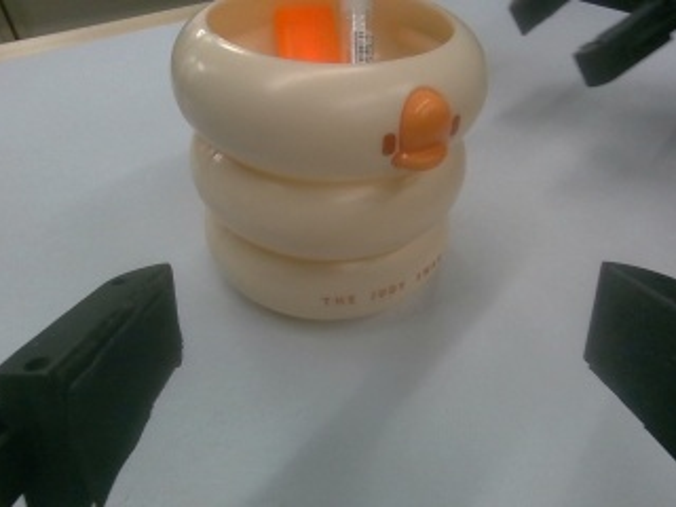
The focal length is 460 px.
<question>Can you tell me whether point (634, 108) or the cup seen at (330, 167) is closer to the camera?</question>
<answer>The cup seen at (330, 167)</answer>
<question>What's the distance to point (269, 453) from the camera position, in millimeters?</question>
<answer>Approx. 145 mm</answer>
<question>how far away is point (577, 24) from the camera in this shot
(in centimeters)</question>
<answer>Approx. 45.1 cm</answer>
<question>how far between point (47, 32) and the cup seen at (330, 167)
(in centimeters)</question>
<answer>Approx. 154.0 cm</answer>
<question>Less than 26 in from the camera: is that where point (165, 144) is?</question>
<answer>Yep</answer>
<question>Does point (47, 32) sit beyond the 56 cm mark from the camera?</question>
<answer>Yep</answer>
